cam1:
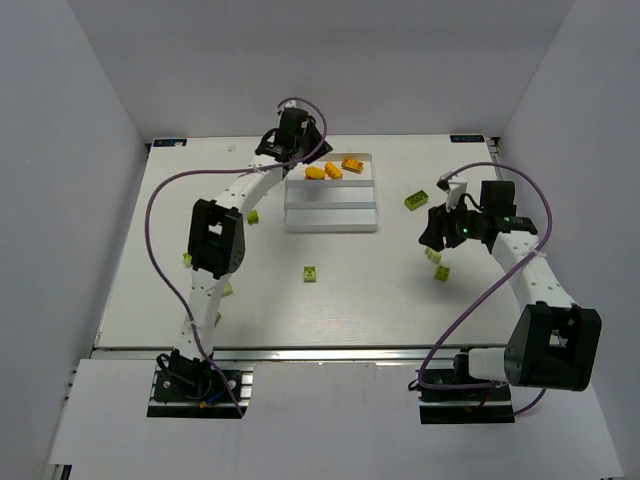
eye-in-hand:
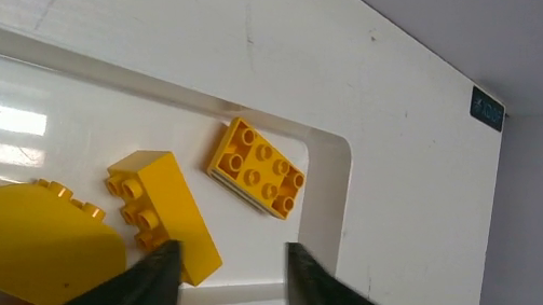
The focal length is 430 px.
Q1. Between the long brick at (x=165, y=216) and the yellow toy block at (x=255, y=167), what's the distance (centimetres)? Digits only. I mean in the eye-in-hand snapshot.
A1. 6.8

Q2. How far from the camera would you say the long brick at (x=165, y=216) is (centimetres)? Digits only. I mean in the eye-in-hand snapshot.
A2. 18.8

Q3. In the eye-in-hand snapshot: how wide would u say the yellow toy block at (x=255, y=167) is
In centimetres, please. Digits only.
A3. 3.3

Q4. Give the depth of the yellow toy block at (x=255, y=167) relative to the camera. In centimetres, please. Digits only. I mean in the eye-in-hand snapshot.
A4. 23.6

